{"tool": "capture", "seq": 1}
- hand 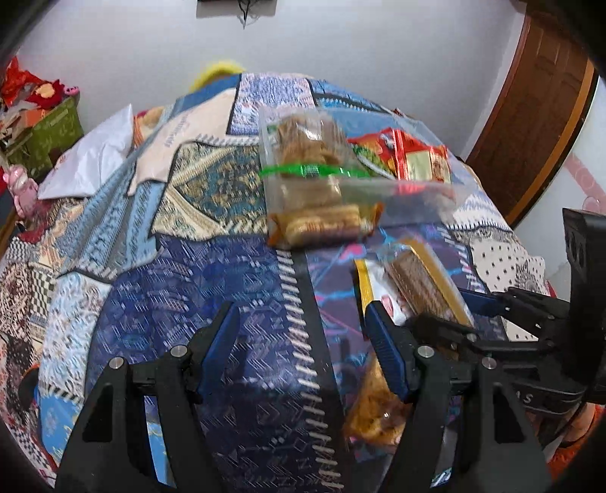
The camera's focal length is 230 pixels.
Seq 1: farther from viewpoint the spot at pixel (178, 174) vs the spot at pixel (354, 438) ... the spot at pixel (178, 174)
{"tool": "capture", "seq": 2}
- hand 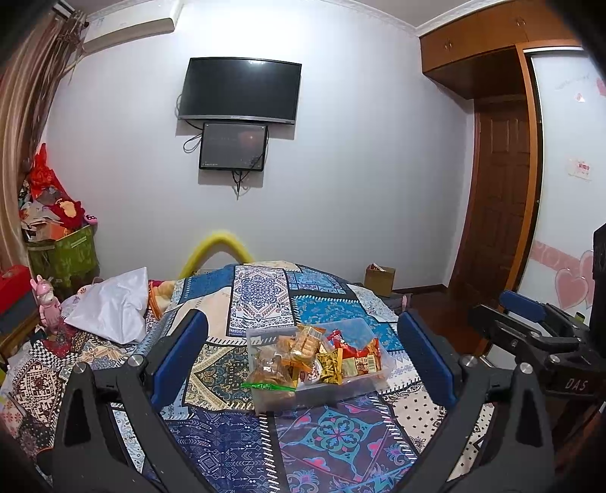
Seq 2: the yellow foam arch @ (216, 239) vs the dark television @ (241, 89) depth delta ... 11 in
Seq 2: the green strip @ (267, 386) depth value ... 11 in
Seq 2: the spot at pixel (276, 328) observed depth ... 21 in
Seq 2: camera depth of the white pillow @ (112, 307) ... 25 in
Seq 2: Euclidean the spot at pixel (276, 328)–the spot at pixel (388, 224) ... 57 in
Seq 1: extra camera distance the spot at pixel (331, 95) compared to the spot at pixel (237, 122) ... 4 in
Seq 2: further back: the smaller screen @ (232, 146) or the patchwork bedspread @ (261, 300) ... the smaller screen
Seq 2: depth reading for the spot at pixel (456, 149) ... 67 in
